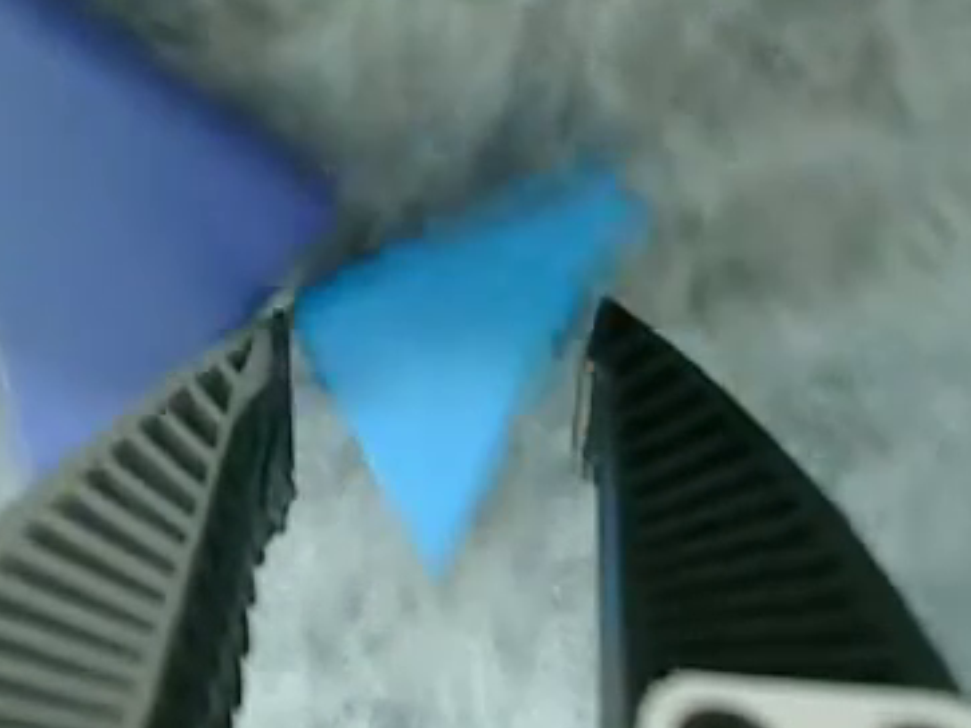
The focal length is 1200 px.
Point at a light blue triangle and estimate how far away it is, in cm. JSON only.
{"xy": [461, 319], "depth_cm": 11.7}
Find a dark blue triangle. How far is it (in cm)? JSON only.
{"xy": [73, 186], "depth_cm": 11.4}
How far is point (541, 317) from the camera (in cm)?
11.6
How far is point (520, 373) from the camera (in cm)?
11.7
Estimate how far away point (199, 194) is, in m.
0.114
